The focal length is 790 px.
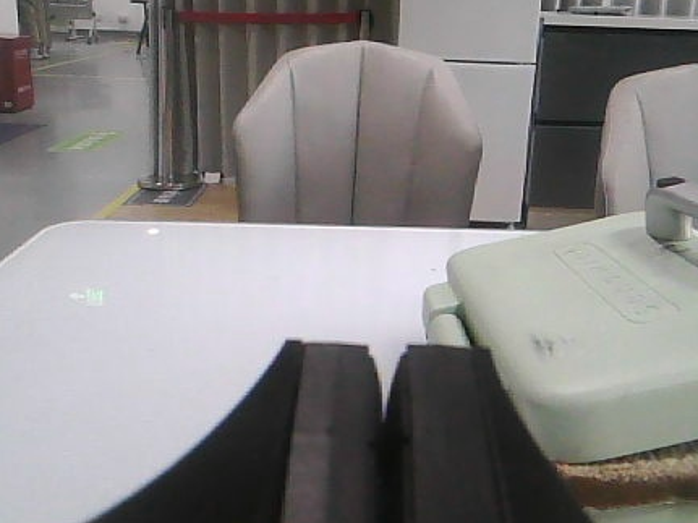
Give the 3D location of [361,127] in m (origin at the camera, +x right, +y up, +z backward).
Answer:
(0.027, 0.283, -1.658)

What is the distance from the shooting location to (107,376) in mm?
589

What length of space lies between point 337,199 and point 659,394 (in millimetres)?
1351

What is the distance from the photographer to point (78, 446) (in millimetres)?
503

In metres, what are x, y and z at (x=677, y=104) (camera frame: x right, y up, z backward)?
(0.585, 0.279, -1.380)

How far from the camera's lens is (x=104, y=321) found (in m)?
0.678

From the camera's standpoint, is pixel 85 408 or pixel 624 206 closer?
pixel 85 408

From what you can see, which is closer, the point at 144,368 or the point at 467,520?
the point at 467,520

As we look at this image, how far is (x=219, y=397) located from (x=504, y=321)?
23.1 centimetres

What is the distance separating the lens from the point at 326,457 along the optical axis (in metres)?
0.088

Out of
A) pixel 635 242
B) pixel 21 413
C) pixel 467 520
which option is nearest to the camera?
pixel 467 520

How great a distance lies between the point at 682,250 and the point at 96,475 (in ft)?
1.207

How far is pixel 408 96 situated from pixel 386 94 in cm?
5.0

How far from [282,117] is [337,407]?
60.53 inches

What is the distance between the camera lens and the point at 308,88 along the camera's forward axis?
5.331ft

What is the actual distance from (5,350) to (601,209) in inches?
38.20

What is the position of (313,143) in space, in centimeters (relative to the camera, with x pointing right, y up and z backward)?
(-7.4, 24.6, -164.1)

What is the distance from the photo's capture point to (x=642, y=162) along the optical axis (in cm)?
133.7

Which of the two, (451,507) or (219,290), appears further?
(219,290)

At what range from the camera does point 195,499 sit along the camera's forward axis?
3.05 inches

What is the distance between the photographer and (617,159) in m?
1.301

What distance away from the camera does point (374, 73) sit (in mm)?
1642

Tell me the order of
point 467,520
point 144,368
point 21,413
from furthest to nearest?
point 144,368, point 21,413, point 467,520
